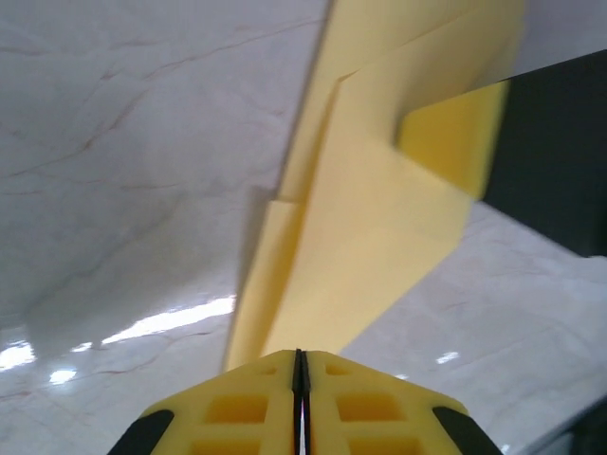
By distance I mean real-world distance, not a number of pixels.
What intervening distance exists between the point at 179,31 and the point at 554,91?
102mm

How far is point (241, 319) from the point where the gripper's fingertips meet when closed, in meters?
0.042

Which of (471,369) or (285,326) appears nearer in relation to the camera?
(285,326)

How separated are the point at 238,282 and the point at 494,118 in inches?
3.68

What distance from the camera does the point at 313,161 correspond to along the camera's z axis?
129 millimetres

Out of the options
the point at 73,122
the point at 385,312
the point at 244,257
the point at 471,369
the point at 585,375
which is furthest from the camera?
the point at 585,375

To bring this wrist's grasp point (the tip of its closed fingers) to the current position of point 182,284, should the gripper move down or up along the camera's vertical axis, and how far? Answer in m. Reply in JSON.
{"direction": "up", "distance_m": 0.018}

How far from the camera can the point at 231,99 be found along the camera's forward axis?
0.111m

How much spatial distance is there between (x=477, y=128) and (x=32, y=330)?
5.41 inches

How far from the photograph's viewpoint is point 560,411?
27.6 cm

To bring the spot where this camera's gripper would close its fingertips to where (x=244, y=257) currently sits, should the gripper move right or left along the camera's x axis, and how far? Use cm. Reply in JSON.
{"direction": "left", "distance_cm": 1.9}

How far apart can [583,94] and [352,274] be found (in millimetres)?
91

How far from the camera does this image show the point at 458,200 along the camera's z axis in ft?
0.551

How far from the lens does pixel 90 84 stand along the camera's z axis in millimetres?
93

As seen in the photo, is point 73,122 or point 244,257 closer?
point 73,122

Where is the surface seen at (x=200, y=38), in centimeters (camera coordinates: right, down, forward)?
(-2.7, -5.3, 10.3)

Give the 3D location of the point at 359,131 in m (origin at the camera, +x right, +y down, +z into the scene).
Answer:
(0.022, -0.035, 0.134)

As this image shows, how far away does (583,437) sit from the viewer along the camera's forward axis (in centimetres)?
29.3

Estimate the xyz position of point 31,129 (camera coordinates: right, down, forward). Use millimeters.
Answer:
(-65, -24, 90)

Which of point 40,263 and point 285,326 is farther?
point 285,326

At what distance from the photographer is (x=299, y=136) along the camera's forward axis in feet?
0.407

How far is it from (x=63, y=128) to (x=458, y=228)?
158 millimetres

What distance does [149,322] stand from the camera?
11.4cm

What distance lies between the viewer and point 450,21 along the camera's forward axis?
14.3cm

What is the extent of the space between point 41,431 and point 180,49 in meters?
0.116

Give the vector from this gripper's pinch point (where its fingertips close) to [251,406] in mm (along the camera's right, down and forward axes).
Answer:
(-10, -2, -23)

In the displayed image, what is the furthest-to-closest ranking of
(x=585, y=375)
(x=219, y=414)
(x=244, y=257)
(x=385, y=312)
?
(x=585, y=375) → (x=385, y=312) → (x=244, y=257) → (x=219, y=414)
